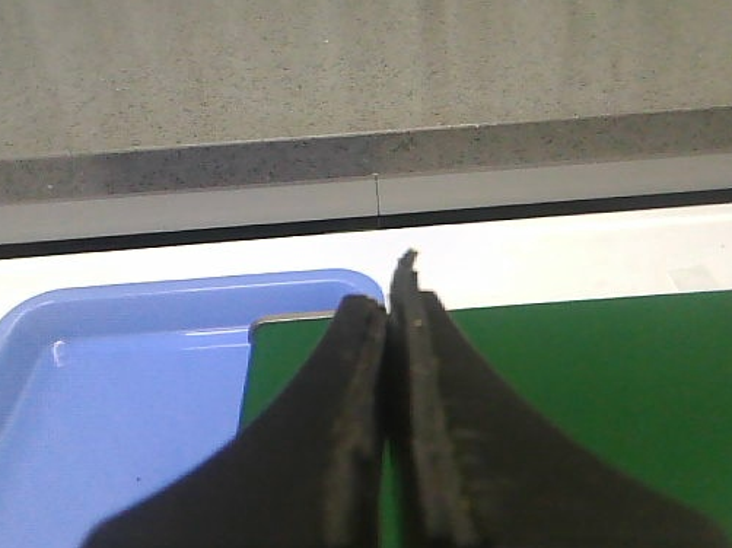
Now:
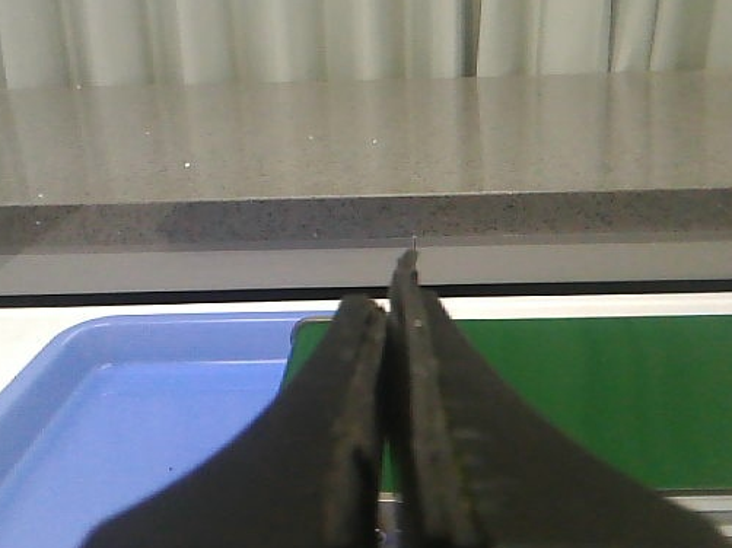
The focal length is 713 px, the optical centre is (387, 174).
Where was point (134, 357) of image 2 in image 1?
[87, 334]
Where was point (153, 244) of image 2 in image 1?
[91, 196]
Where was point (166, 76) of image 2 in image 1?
out of view
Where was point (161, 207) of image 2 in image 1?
[93, 160]
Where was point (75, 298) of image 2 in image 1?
[16, 250]
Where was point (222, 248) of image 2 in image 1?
[168, 196]
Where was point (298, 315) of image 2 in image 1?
[262, 281]
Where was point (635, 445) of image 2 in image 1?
hidden
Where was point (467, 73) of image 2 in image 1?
out of view
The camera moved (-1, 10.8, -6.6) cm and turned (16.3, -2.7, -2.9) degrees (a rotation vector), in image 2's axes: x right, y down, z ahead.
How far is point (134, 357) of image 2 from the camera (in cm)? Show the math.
Same point in image 1: (87, 334)
Lens distortion: small
Corrected for the turn = (87, 334) rotated by (-16.3, 2.7, 2.9) degrees = (82, 545)
Shift in y = 545 - 357 = 188 px
Pixels from centre = 545 - 174 = 371 px
Depth = (focal length * move down - pixels from centre * move ahead) / shift = (713 * 10.8 - 371 * (-6.6)) / 188 = (7700.4 - (-2448.6)) / 188 = 10149 / 188 = 54.0 cm
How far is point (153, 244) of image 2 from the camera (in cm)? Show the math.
Same point in image 1: (91, 196)
Lens distortion: small
Corrected for the turn = (91, 196) rotated by (-16.3, 2.7, 2.9) degrees = (111, 389)
Shift in y = 389 - 244 = 145 px
Pixels from centre = 389 - 174 = 215 px
Depth = (focal length * move down - pixels from centre * move ahead) / shift = (713 * 10.8 - 215 * (-6.6)) / 145 = (7700.4 - (-1419)) / 145 = 9119.4 / 145 = 62.9 cm
